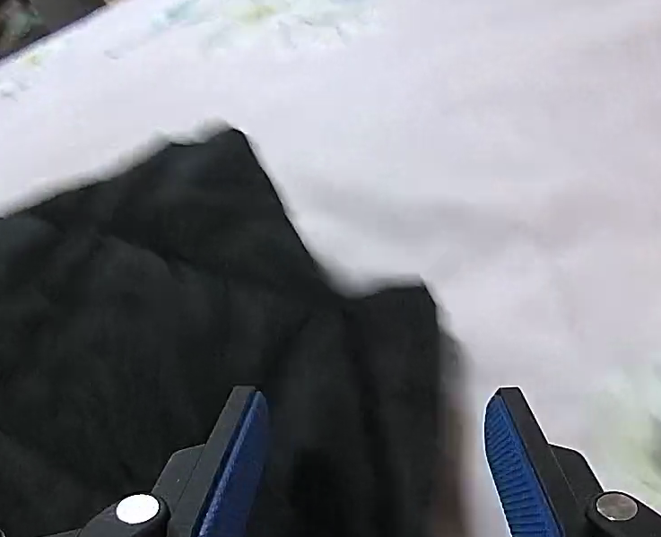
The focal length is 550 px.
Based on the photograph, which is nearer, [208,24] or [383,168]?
[383,168]

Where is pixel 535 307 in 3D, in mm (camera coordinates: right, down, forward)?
(87, 17, 223)

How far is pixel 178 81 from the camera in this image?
0.515 metres

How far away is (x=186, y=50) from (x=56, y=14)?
3.696 ft

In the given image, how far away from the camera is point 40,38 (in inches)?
52.01

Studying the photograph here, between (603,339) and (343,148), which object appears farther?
(343,148)

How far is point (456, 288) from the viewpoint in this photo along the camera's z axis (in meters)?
0.246

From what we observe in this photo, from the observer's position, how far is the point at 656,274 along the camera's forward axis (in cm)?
20.6

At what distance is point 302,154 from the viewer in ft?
1.167

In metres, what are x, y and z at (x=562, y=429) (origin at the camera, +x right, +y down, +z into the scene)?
(0.087, 0.062, 0.190)

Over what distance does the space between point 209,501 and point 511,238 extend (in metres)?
0.204

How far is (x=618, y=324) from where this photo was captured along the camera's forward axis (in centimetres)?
20.2

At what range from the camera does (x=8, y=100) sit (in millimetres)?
776

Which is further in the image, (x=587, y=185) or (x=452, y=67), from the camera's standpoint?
(x=452, y=67)

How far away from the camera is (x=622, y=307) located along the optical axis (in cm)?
20.6

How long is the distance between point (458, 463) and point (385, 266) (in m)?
0.107

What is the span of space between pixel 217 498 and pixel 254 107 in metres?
0.379
